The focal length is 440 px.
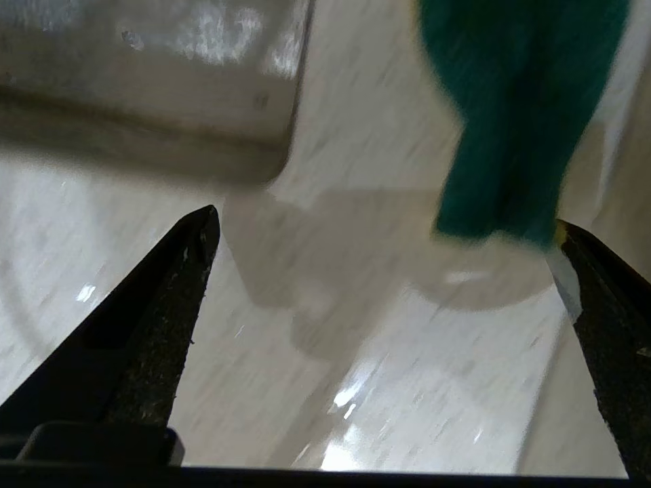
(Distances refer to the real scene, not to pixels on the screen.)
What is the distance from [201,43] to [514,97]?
9.7 cm

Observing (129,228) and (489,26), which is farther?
(129,228)

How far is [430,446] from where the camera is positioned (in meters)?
0.166

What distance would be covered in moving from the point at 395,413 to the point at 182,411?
0.079 metres

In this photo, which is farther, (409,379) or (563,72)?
(409,379)

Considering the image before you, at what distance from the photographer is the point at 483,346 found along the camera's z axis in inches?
6.18

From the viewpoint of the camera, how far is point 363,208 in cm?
14.7

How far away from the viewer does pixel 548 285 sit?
0.501ft

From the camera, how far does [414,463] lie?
16.7 centimetres

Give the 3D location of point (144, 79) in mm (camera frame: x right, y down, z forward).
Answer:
(-58, -53, 142)

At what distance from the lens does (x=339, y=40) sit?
0.448 feet

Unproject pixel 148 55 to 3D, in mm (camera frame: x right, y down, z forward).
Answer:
(-55, -59, 140)

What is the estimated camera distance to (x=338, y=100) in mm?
140

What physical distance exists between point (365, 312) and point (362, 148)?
0.187 feet

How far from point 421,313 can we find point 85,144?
0.127 m

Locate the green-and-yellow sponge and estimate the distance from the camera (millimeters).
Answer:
(518,101), 123 millimeters

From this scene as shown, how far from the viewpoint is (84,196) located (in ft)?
0.480

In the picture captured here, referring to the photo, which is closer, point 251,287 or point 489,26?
point 489,26
